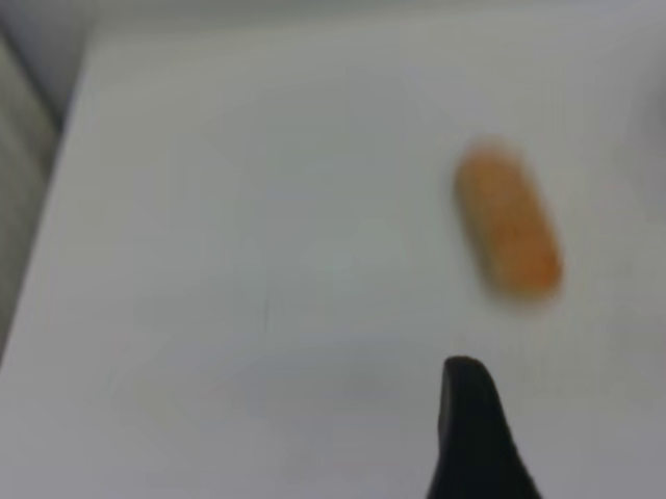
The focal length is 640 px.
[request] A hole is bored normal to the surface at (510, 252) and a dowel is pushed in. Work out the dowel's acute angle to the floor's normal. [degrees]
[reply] 17 deg
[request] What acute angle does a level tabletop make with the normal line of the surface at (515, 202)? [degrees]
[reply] 81 deg
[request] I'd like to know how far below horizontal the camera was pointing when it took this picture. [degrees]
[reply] 55 deg
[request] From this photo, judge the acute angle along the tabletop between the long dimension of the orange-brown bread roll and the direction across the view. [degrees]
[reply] 90 deg
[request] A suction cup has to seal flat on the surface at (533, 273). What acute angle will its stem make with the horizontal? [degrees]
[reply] 71 deg
